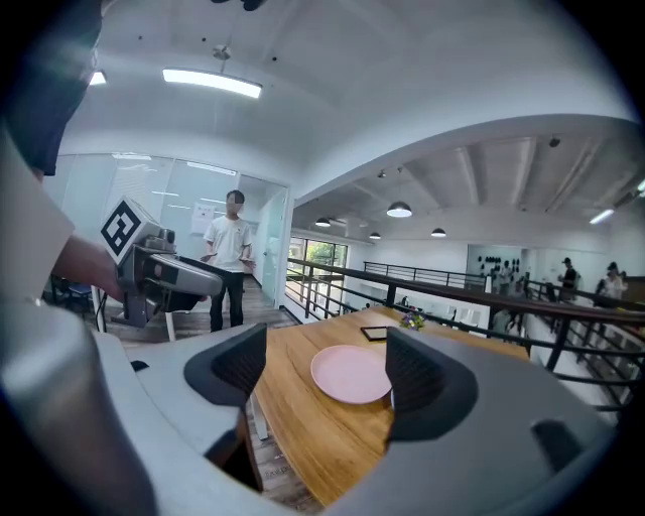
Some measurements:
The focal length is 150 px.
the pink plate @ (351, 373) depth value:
0.40 metres
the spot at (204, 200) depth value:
1.90 metres
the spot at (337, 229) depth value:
5.97 metres
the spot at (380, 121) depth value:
1.28 metres
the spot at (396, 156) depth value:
1.22 metres
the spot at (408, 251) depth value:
5.90 metres
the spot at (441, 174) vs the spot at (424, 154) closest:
the spot at (424, 154)
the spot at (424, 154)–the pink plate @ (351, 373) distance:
1.68 metres
